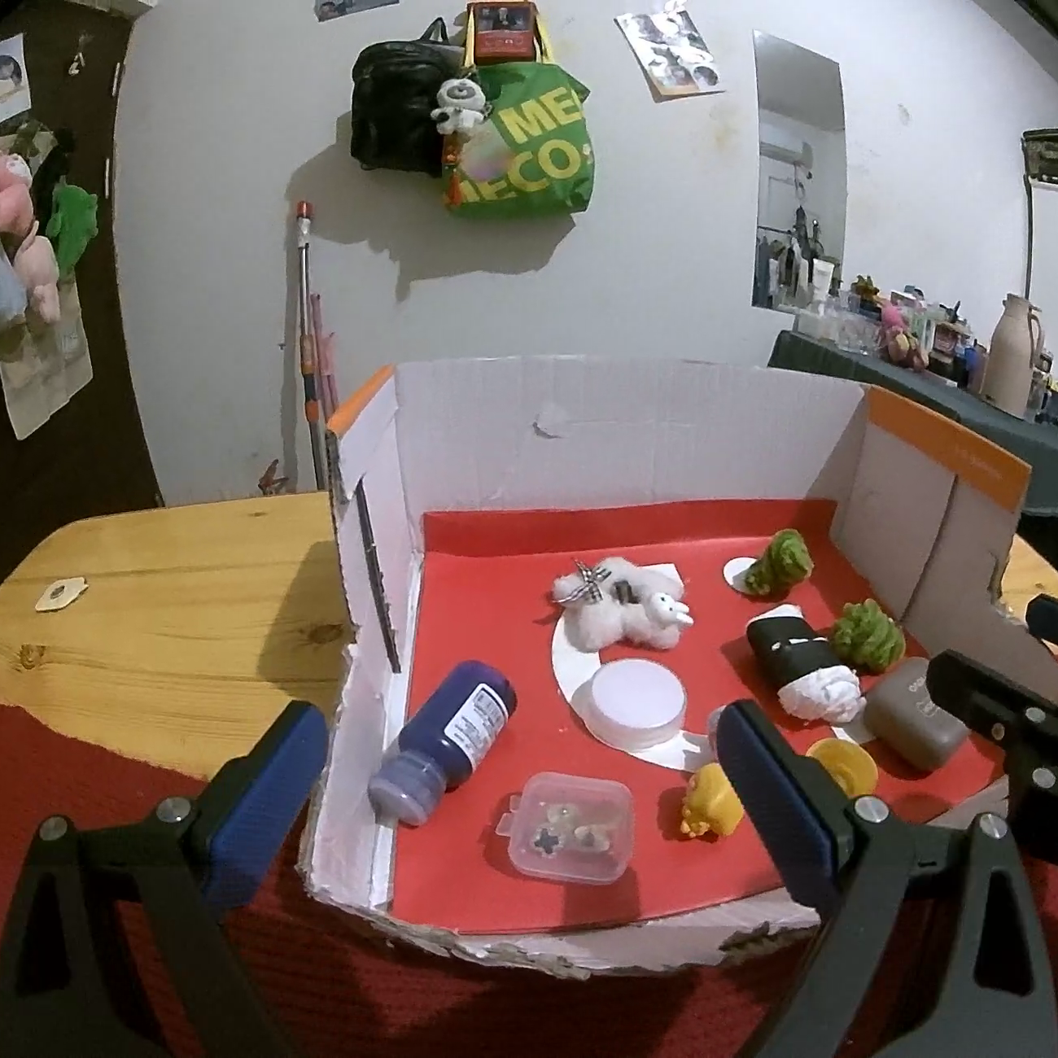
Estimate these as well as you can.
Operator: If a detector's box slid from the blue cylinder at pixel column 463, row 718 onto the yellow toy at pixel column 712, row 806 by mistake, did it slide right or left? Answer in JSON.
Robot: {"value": "right"}
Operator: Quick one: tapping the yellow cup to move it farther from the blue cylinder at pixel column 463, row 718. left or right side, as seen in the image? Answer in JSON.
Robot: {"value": "left"}
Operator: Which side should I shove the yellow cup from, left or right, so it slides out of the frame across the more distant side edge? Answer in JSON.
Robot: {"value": "right"}
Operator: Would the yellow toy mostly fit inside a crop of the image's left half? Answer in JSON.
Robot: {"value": "no"}
